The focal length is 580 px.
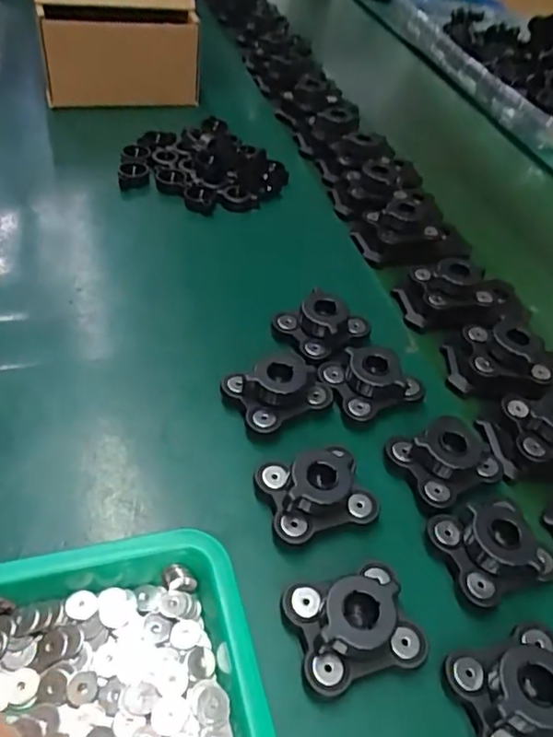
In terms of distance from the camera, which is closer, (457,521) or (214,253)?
(457,521)

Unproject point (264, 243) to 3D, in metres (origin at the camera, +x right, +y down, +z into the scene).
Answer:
(-0.010, -0.113, 0.528)

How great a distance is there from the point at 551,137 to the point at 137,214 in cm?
53.0

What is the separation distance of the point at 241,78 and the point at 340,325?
489 mm

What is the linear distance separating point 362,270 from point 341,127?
0.204m

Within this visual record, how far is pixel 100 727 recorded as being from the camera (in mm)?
235

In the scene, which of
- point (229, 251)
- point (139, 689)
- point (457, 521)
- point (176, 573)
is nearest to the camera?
point (139, 689)

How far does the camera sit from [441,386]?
16.27 inches

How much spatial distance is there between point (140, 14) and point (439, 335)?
0.466 metres

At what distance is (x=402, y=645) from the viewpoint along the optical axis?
0.270 metres

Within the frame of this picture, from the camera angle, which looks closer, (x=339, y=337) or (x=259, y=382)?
(x=259, y=382)

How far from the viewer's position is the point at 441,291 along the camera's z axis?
444 millimetres

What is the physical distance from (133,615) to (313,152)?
0.500m

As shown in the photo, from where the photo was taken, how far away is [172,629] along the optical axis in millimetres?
266

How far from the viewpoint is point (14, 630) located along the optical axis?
256 mm

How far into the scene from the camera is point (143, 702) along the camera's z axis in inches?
9.54

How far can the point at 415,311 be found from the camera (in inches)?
17.68

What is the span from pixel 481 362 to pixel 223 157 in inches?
12.41

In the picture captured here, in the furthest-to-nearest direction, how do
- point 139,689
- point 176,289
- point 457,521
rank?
point 176,289 → point 457,521 → point 139,689

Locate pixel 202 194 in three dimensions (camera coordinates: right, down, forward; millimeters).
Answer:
(-66, -155, 520)

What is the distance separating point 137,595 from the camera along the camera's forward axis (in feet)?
0.901

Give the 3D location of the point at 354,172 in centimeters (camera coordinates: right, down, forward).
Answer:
(7.6, -19.2, 57.1)
